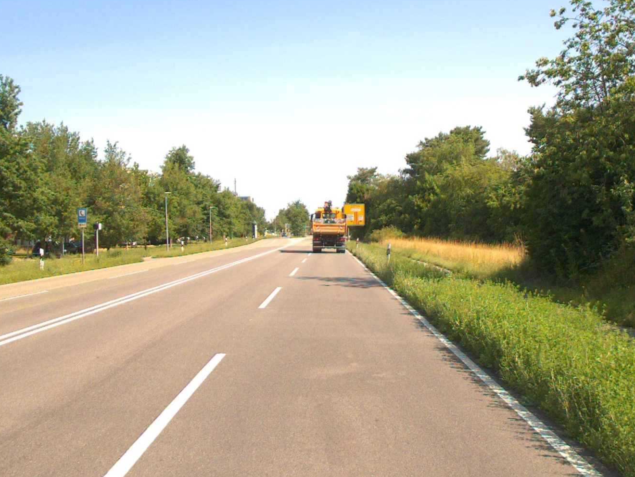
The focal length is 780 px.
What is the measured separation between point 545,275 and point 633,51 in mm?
6625

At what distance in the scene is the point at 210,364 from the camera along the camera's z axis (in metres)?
9.05

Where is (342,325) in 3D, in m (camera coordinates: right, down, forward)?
(0.43, 1.39, 13.08)

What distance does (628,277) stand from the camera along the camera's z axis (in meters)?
17.1

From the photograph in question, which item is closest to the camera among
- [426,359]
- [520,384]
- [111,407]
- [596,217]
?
[111,407]

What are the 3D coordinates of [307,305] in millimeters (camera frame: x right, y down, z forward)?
(-208, 1351, 16522)

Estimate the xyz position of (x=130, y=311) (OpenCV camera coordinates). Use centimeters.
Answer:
(-354, 132, 1487)

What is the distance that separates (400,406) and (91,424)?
2.62 meters

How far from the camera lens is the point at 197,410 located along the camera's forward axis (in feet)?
22.2

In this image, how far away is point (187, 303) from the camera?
653 inches

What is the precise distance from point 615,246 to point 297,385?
12127 millimetres

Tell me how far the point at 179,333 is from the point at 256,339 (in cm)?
131

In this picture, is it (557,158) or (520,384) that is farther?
(557,158)

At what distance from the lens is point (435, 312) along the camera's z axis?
13.7 metres

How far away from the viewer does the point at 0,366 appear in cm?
895

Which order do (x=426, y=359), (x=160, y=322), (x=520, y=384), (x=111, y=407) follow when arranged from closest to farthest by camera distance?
1. (x=111, y=407)
2. (x=520, y=384)
3. (x=426, y=359)
4. (x=160, y=322)

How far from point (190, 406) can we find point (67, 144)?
232 feet

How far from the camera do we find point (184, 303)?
55.2 feet

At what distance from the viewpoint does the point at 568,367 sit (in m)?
6.69

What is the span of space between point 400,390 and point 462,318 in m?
3.78

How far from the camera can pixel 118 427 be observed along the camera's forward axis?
6.26 m

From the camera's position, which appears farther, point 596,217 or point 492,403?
point 596,217
